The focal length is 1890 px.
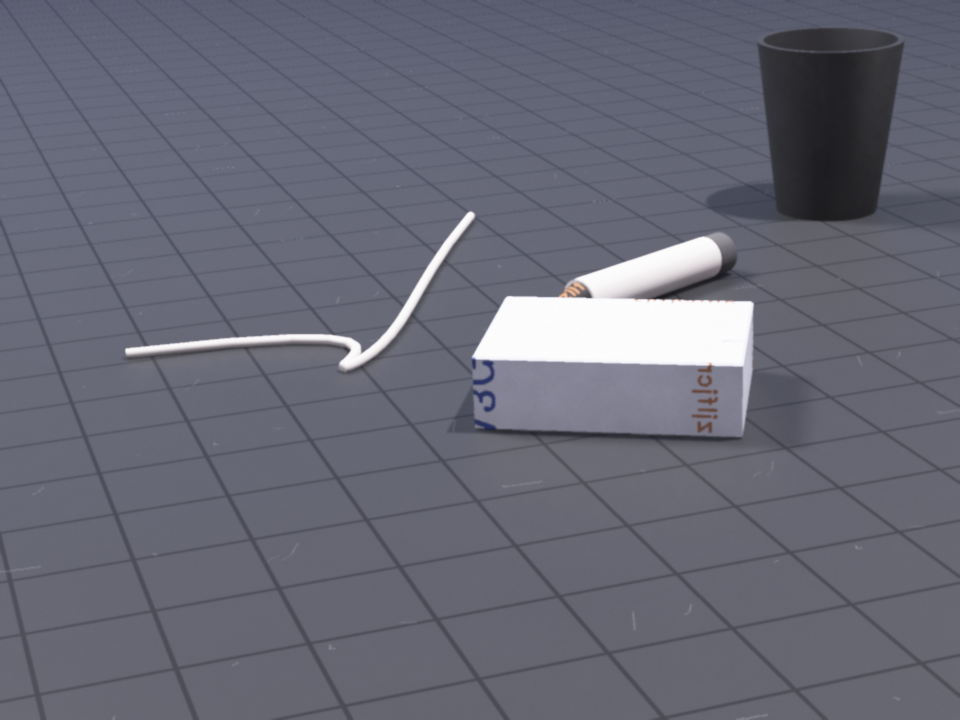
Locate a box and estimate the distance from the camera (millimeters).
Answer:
[615,367], 665 millimeters

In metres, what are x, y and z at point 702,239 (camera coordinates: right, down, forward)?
(0.099, -0.053, 0.840)

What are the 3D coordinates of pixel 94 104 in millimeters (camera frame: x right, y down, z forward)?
(-258, -171, 1268)

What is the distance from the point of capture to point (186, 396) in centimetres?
72.7

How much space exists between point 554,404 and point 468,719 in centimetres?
20.1

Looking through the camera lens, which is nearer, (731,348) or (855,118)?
(731,348)

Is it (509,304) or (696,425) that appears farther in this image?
(509,304)

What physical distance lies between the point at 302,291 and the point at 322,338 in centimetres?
7.8

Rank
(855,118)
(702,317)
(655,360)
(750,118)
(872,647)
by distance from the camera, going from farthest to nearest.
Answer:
(750,118) > (855,118) > (702,317) > (655,360) > (872,647)

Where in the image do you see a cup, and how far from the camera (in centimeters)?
(829, 117), 90.3 centimeters

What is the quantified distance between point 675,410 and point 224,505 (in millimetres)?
161

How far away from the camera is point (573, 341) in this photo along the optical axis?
2.246 ft

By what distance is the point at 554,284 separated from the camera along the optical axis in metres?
0.846

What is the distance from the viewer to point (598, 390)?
2.194ft

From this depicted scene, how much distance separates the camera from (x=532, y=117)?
3.864 feet

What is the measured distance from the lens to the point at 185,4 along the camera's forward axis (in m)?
1.674

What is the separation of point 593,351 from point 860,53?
0.293 m

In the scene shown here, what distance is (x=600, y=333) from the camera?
69.2cm

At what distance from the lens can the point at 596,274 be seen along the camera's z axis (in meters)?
0.795
